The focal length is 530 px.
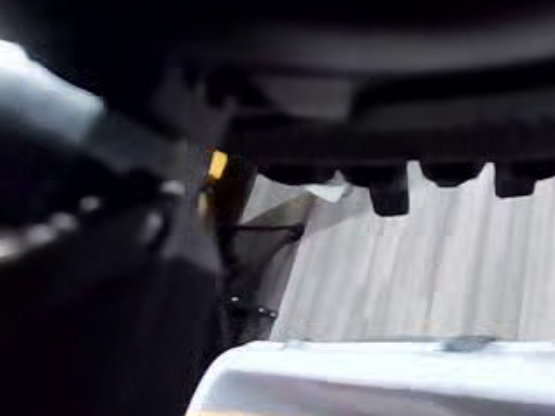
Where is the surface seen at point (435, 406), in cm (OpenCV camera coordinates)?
(5.9, 7.6, 18.7)

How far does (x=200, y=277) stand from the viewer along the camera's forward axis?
0.213 ft

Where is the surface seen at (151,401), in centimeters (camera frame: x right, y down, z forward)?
(-1.5, 2.3, 6.4)

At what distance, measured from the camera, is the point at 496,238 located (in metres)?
0.953

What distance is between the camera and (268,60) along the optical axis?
0.195ft

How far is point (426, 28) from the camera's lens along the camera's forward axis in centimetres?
5.5

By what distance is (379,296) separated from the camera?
47.42 inches

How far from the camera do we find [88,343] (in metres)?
0.056

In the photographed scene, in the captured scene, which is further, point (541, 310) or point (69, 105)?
point (541, 310)

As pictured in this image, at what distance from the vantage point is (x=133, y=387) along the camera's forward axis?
62 mm

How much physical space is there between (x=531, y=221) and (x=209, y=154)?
0.947 m

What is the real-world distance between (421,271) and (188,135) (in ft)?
3.599

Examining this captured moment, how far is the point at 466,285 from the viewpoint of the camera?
3.180ft

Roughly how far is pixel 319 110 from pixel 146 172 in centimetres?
2.1

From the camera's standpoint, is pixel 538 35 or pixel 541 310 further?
pixel 541 310

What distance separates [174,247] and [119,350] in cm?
1.3

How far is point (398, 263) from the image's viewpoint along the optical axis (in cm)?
119.1

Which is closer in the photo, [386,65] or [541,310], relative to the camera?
[386,65]

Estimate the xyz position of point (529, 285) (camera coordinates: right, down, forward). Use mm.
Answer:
(425, 130, 835)
